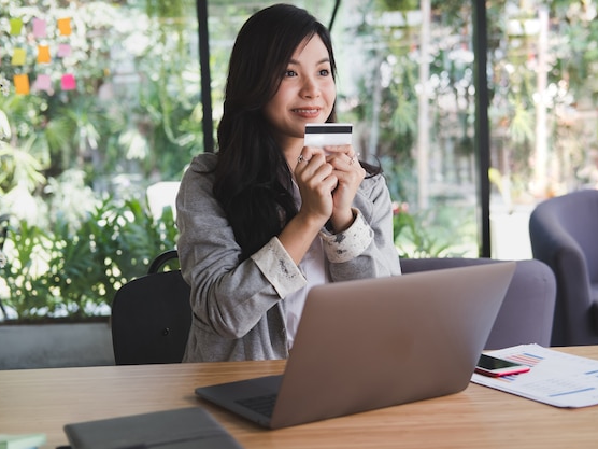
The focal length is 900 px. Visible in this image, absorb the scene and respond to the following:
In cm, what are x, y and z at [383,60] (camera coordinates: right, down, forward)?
(41, -79, 433)

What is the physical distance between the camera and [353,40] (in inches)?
170

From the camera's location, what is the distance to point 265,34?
199 centimetres

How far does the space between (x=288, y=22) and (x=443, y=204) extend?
2.56 metres

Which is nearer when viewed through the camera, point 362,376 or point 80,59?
point 362,376

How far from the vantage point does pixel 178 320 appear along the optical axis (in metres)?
2.06

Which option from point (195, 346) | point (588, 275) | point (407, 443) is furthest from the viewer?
point (588, 275)

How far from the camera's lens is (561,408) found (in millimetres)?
1265

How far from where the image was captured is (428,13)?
4.34 metres

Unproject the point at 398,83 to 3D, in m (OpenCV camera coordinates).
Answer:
(0.48, -0.68, 4.35)

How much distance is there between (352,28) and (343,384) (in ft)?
10.9

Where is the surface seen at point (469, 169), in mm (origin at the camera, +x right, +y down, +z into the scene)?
(834, -268, 4406)

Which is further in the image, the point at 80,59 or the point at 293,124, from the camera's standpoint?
the point at 80,59

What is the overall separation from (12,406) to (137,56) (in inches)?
122

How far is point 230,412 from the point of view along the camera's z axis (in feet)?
4.11

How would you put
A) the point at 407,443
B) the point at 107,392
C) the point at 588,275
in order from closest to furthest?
the point at 407,443
the point at 107,392
the point at 588,275

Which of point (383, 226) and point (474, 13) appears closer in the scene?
point (383, 226)

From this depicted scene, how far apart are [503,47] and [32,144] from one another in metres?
2.30

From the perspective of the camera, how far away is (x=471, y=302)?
1247 mm

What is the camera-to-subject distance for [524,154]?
445 cm

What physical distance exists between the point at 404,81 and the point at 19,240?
1973 millimetres

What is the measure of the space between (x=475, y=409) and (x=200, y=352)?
0.80 metres

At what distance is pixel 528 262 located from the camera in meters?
3.01
